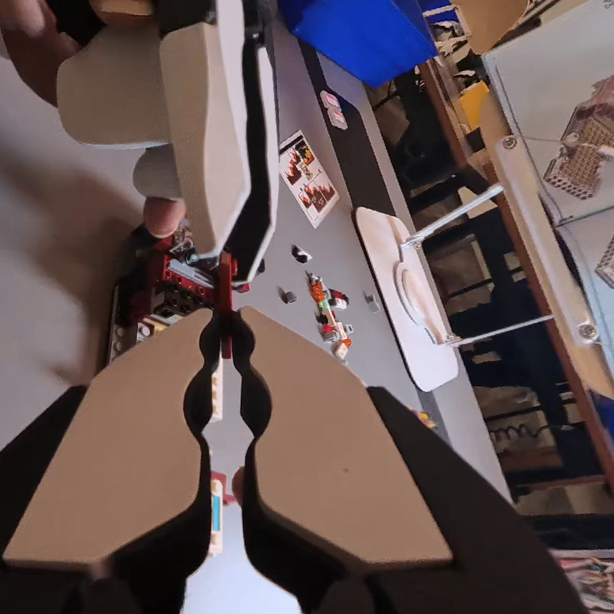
Query: i need the depth for the stand at x=570, y=277
Reply in plain English.
Result: 18.4 in from the camera.
Query: which of the sticker sheet at x=309, y=177 and the thin dark red plate at x=225, y=299 does the camera see from farther away
Reply in plain English.
Result: That's the sticker sheet.
Query: Distance, the sticker sheet at x=309, y=177 to the point at x=574, y=455? Reply in plain English.
Result: Estimated: 61.8 in.
Query: distance camera the point at x=383, y=365
Reply in plain English.
Result: 18.6 in, roughly.
Query: Find the depth of the point at x=460, y=268. Reply in plain English.
Result: The camera is 157.3 in from the point at x=460, y=268.
Query: Which has the larger depth value, the point at x=187, y=397 or the point at x=574, y=455? Reply in plain English.
Result: My answer is the point at x=574, y=455.
Query: How far into the scene is the point at x=507, y=310, counting from the camera? Reply in plain English.
Result: Estimated at 78.3 in.
